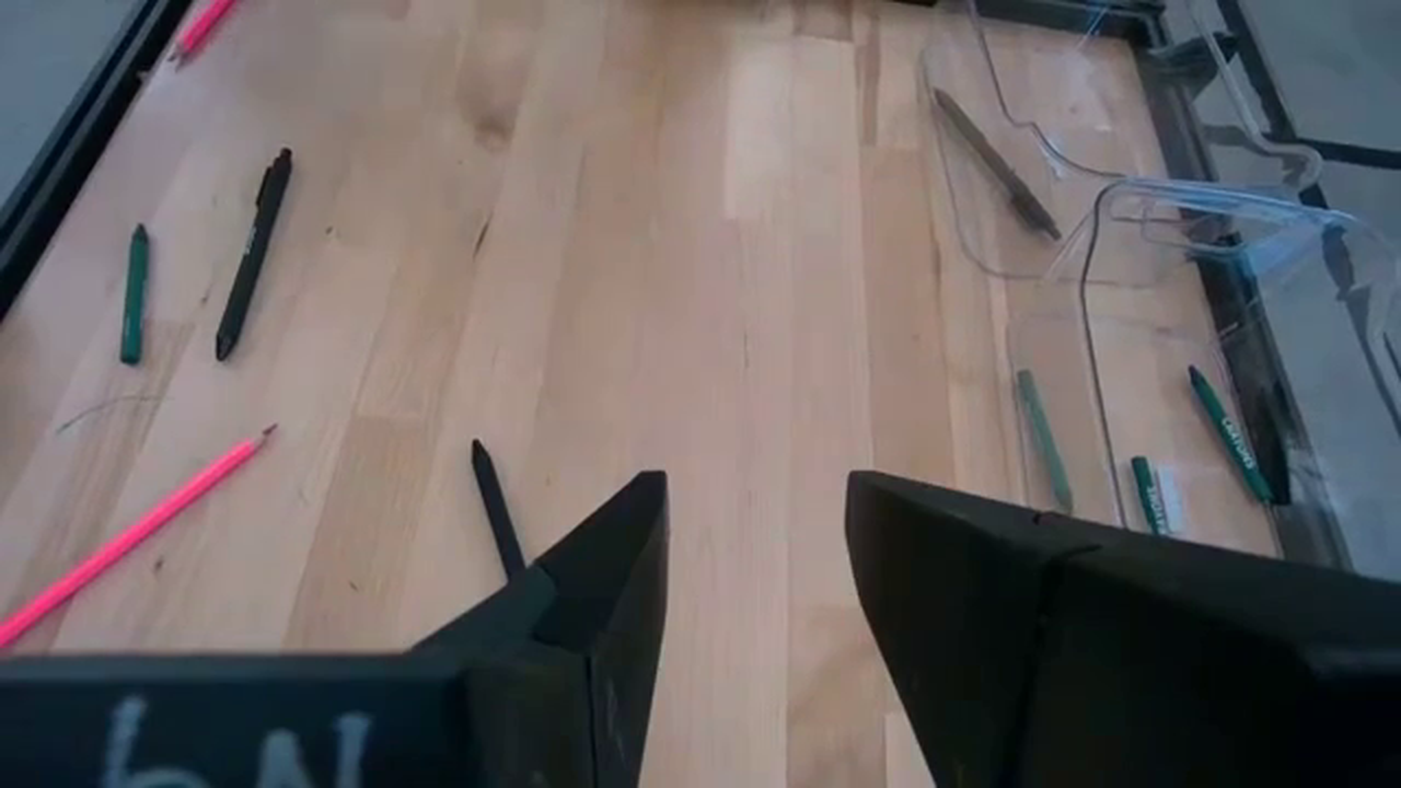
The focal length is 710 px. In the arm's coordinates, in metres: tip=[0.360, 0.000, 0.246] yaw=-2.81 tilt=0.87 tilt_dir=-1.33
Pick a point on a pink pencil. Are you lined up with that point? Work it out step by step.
Pink pencil: pixel (55, 594)
Going straight down, the gripper lands at: (667, 696)
Gap right in the image ≈ -0.275 m
Gap up in the image ≈ 0.036 m
Image right, in the arm's axes = (cos(yaw), sin(yaw)) = (cos(-2.81), sin(-2.81)) = (-0.946, -0.326)
Image up, in the arm's axes = (-sin(yaw), cos(yaw)) = (0.326, -0.946)
Move = gap right × image right + gap up × image up = -0.275 × (-0.946, -0.326) + 0.036 × (0.326, -0.946) = (0.272, 0.056) m
Goal = tip + move = (0.360, 0.000) + (0.272, 0.056) = (0.632, 0.056) m
Length of the move = √(0.272² + 0.056²) = 0.278 m
Lined up (within 0.02 m)? 0.278 ≥ 0.02, so no
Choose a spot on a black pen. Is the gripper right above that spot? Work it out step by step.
Black pen: pixel (279, 171)
Going straight down, the gripper lands at: (667, 696)
Gap right in the image ≈ -0.247 m
Gap up in the image ≈ 0.288 m
Image right, in the arm's axes = (cos(yaw), sin(yaw)) = (cos(-2.81), sin(-2.81)) = (-0.946, -0.326)
Image up, in the arm's axes = (-sin(yaw), cos(yaw)) = (0.326, -0.946)
Move = gap right × image right + gap up × image up = -0.247 × (-0.946, -0.326) + 0.288 × (0.326, -0.946) = (0.328, -0.192) m
Goal = tip + move = (0.360, 0.000) + (0.328, -0.192) = (0.688, -0.192) m
Length of the move = √(0.328² + (-0.192)²) = 0.380 m
Lined up (within 0.02 m)? 0.380 ≥ 0.02, so no
